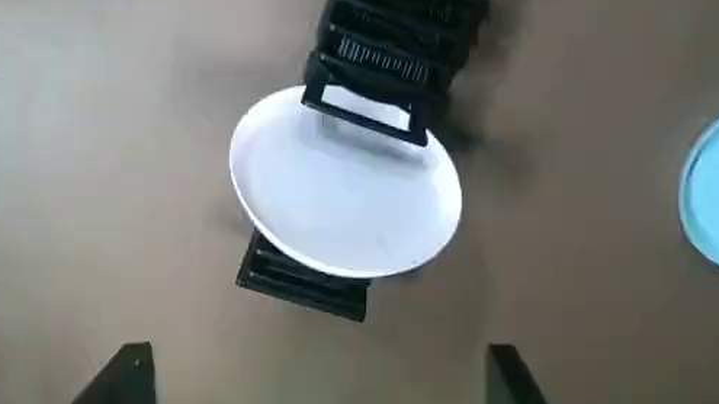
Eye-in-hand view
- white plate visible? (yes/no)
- Yes.
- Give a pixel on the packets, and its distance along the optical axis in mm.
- I can't see the packets here.
